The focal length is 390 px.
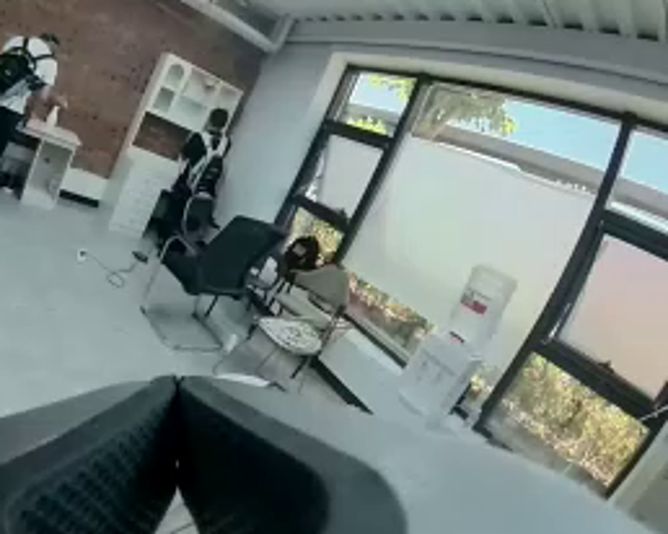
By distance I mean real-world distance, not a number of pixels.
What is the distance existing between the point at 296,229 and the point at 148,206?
180.7cm

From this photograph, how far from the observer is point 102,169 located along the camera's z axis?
13.740 ft

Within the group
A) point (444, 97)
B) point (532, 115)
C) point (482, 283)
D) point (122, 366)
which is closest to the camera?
point (122, 366)

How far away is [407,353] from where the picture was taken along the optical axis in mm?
3709

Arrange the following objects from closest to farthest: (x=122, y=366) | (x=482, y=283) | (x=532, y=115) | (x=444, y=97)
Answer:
(x=122, y=366) < (x=482, y=283) < (x=532, y=115) < (x=444, y=97)

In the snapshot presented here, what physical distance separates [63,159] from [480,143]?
4.165m

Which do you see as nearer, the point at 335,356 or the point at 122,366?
the point at 122,366

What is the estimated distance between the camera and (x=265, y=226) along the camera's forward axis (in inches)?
103.64

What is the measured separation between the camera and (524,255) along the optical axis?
127.56 inches

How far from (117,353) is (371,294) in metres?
2.482

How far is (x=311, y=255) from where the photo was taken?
424.9 centimetres

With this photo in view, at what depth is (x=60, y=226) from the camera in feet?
10.557

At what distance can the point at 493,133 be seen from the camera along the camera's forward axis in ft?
11.503

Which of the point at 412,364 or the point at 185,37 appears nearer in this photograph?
the point at 412,364

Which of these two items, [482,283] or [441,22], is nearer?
[482,283]

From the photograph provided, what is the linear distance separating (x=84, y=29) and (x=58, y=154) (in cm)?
155.4

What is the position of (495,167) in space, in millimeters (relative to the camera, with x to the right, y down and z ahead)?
(1428, -799, 3471)

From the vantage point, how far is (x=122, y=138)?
4.194m

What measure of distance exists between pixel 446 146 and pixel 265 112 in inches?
95.56

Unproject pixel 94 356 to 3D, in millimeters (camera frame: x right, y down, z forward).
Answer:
(-1373, 604, 2069)

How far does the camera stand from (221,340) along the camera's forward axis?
320.6 cm

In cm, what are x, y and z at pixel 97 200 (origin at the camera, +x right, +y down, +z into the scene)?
(-297.2, -77.2, 431.0)

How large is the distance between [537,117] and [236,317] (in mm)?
3202
